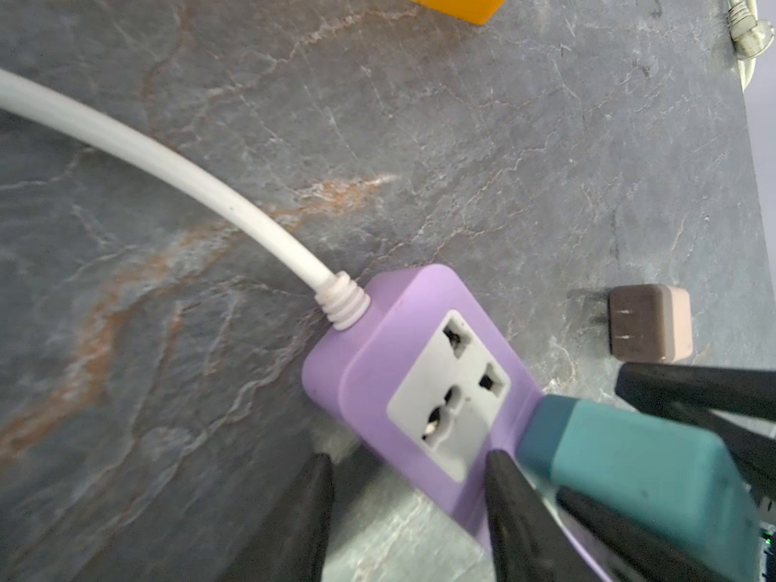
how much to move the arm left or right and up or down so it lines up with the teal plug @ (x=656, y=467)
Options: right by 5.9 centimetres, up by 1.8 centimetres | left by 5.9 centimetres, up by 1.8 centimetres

right by 5.9 centimetres, up by 1.8 centimetres

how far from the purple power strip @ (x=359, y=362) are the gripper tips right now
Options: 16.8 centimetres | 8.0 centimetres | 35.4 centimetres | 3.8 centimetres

3.8 centimetres

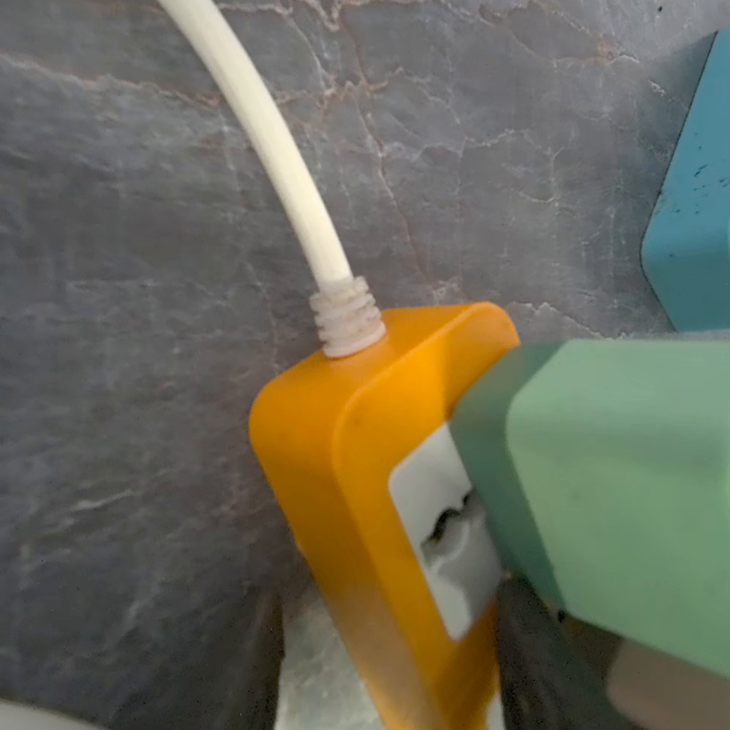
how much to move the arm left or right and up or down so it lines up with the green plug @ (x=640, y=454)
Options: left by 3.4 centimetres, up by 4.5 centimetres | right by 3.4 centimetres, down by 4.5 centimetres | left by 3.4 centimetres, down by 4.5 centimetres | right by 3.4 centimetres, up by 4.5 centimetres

right by 3.4 centimetres, up by 4.5 centimetres

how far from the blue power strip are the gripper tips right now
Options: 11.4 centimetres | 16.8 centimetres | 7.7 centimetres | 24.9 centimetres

16.8 centimetres

